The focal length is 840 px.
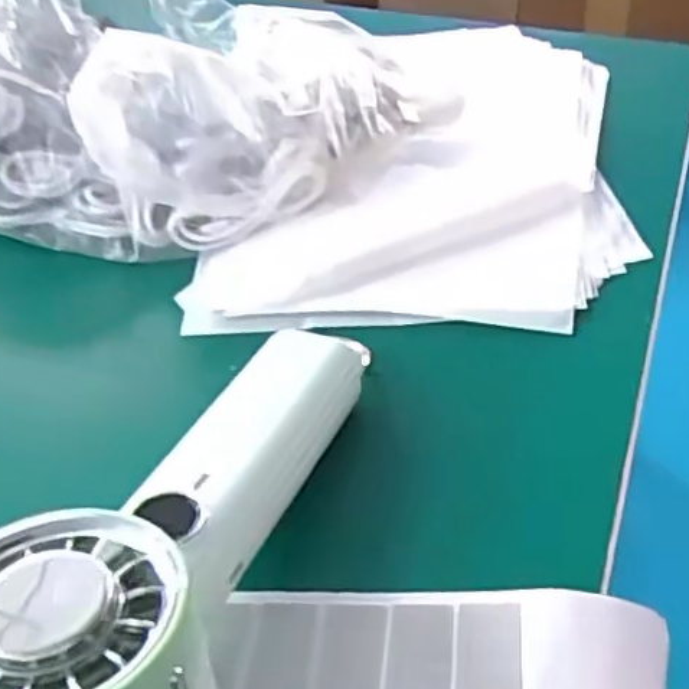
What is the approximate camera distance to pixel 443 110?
47.0 centimetres

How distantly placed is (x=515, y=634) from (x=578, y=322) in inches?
5.83

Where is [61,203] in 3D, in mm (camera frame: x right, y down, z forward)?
(-128, -64, 413)

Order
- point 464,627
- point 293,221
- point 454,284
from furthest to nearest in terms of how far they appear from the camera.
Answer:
point 293,221
point 454,284
point 464,627

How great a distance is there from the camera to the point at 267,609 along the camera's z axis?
26.8 centimetres

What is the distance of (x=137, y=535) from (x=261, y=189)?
0.712 feet

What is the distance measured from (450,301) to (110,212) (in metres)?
0.16

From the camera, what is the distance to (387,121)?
445mm

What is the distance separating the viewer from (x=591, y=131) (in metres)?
0.45

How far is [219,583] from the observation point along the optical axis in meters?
0.25

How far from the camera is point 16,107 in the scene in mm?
425

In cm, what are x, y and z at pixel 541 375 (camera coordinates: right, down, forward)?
(8.0, 1.3, 33.1)

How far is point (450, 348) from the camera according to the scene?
34.4 centimetres

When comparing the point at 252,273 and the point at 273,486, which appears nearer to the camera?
the point at 273,486

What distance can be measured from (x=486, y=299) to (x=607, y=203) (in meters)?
0.10

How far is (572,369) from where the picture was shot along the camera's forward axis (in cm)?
33.2

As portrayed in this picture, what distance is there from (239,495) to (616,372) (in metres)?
0.16

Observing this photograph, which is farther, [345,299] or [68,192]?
[68,192]

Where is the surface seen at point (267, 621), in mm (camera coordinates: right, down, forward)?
(-23, 87, 264)

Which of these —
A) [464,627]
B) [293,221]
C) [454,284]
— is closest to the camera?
[464,627]

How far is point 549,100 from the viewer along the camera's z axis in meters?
0.48

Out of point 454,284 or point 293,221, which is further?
point 293,221

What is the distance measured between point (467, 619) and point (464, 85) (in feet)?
1.10
